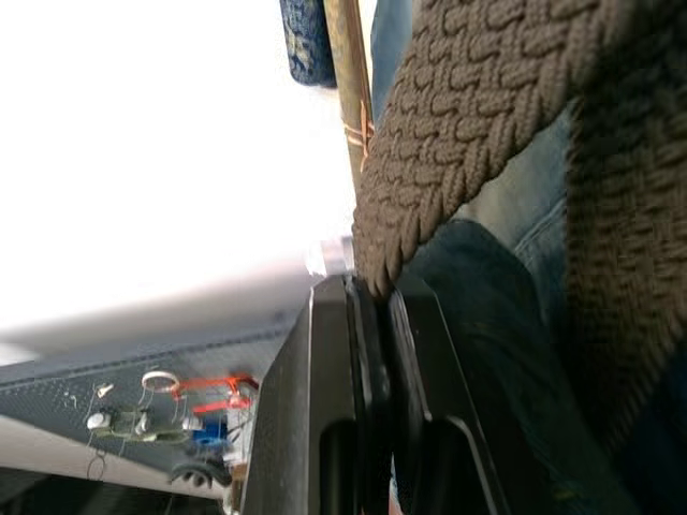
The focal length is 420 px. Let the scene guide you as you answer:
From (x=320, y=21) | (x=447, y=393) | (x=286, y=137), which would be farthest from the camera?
(x=286, y=137)

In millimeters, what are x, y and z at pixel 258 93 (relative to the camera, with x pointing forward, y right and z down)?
(665, -137, -254)

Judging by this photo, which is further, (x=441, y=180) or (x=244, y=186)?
(x=244, y=186)

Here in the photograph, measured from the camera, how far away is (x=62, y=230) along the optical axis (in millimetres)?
863

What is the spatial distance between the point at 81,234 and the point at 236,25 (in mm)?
574

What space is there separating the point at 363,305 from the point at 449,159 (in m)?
0.029

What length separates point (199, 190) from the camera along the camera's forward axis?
80.6 centimetres

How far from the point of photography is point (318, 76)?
58.5 cm

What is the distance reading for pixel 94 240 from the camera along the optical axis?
0.896m

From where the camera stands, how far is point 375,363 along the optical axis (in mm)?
67

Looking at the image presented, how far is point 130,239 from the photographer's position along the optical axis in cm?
90.0

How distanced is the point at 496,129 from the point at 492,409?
42mm

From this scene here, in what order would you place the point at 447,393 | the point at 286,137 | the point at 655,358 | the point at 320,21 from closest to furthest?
the point at 447,393
the point at 655,358
the point at 320,21
the point at 286,137

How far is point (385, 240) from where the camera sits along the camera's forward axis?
79 millimetres

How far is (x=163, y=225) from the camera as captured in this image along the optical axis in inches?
34.36

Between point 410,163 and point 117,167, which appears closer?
point 410,163

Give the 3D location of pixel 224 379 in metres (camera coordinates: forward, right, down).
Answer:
(0.873, -0.249, 0.260)

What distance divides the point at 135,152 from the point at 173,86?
153mm

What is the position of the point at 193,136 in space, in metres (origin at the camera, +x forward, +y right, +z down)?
(0.711, -0.256, -0.199)

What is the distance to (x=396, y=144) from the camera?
79 millimetres

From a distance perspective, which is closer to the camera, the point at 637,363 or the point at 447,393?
the point at 447,393

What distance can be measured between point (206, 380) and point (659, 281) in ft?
2.942

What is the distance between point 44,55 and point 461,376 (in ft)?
2.392
